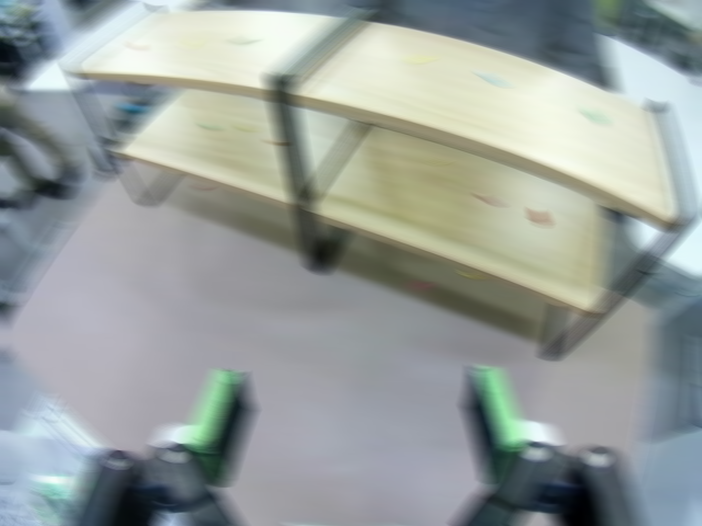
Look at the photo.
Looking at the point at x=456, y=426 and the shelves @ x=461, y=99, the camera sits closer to the shelves @ x=461, y=99.
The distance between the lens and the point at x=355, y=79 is 14.5 inches.
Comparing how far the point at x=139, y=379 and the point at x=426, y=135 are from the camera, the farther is the point at x=139, y=379.
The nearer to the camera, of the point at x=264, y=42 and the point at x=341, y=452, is the point at x=264, y=42.
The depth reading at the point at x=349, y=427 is 20.6 inches.
